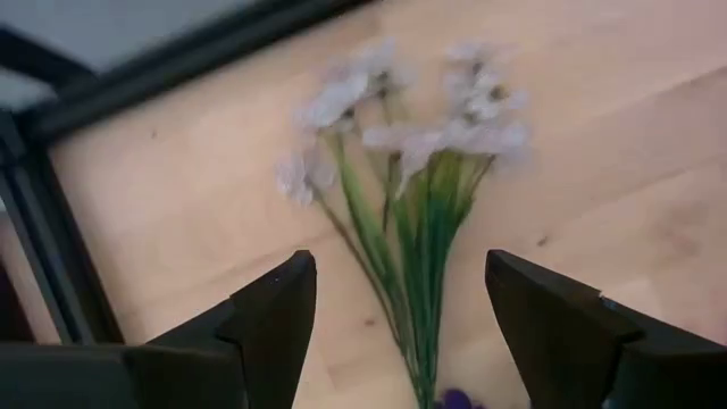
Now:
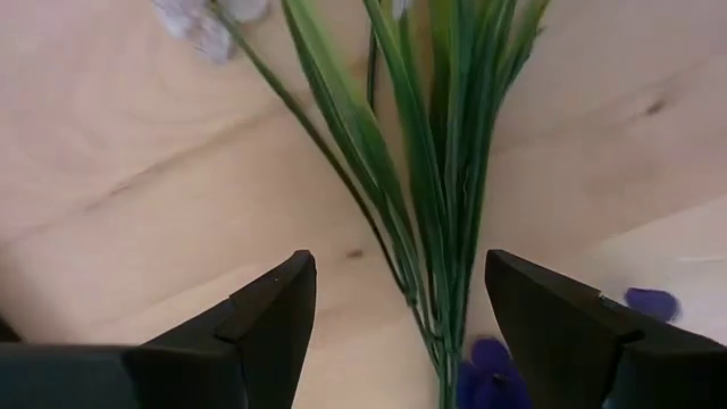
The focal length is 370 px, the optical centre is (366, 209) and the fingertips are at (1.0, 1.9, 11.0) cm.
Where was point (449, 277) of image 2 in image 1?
[425, 332]
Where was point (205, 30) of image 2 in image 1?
[301, 189]
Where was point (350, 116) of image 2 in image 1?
[372, 237]
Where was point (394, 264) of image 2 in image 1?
[394, 327]
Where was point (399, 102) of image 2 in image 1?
[399, 233]
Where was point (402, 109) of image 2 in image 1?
[400, 236]
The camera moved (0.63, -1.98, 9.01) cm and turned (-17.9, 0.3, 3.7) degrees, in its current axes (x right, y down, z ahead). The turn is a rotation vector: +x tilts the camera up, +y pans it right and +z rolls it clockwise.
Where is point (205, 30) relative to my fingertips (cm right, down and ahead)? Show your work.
In image 1: (301, 189)
Lens distortion: small
With the camera's turn undone = (301, 189) rotated by (17.9, -0.3, -3.7) degrees = (289, 72)
Disparity in x = 289 - 205 = 84 px
Pixels from centre = 289 - 366 = -77 px
Depth = (focal length · move right - pixels from centre · move ahead) / disparity = (370 · 0.63 - (-77) · 9.01) / 84 = (233.1 - (-693.77)) / 84 = 926.87 / 84 = 11.0 cm
Right of the camera = (x - centre x) · depth / focal length = (205 - 366) · 11.0 / 370 = -4.8 cm
Down from the camera = (y - centre y) · depth / focal length = (30 - 209) · 11.0 / 370 = -5.3 cm
Offset = (right, down, depth) - fingertips = (-4.8, -5.3, 11.0) - (1.0, 1.9, 11.0) = (-5.8, -7.2, 0.0) cm
Is that point where the fingertips would close? no
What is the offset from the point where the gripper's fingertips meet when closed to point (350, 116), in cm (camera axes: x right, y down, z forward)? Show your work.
In image 1: (372, 237)
Lens distortion: small
With the camera's turn undone = (372, 237) rotated by (17.9, -0.3, -3.7) degrees = (368, 119)
Disparity in x = 368 - 350 = 18 px
Pixels from centre = 368 - 366 = 2 px
Depth = (focal length · move right - pixels from centre · move ahead) / disparity = (370 · 0.63 - 2 · 9.01) / 18 = (233.1 - 18.02) / 18 = 215.08 / 18 = 11.9 cm
Right of the camera = (x - centre x) · depth / focal length = (350 - 366) · 11.9 / 370 = -0.5 cm
Down from the camera = (y - centre y) · depth / focal length = (116 - 209) · 11.9 / 370 = -3.0 cm
Offset = (right, down, depth) - fingertips = (-0.5, -3.0, 11.9) - (1.0, 1.9, 11.0) = (-1.5, -4.9, 0.9) cm
Is that point where the fingertips would close? no
